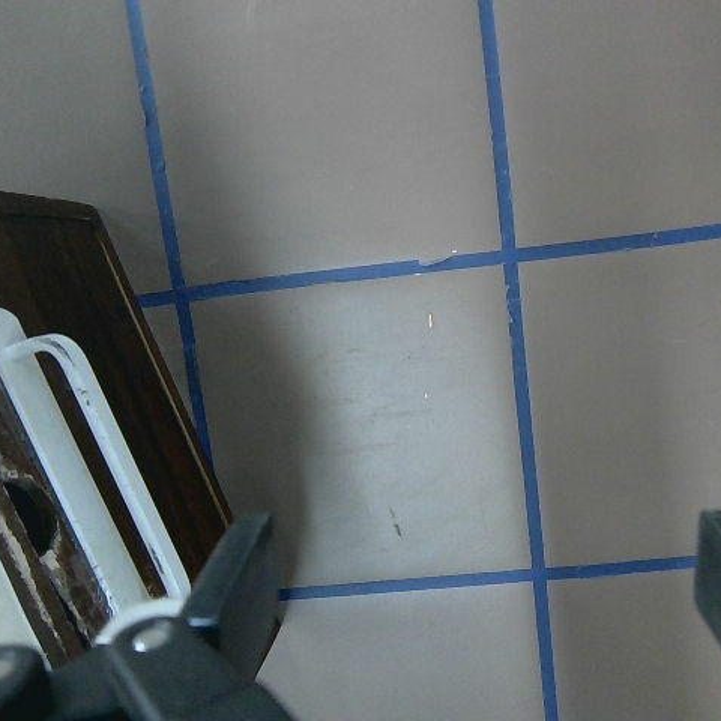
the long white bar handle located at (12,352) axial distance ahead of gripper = 0.183 meters.
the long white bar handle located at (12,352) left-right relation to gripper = Left.
